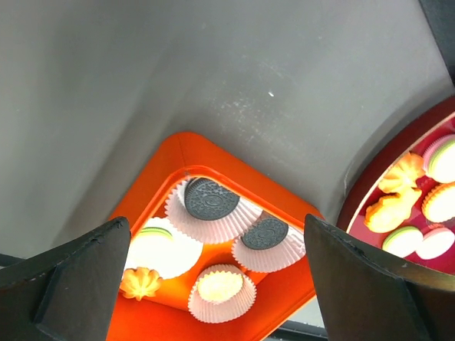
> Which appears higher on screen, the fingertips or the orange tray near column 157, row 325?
The fingertips
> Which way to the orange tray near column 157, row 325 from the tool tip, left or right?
Left
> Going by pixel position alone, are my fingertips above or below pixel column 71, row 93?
Below
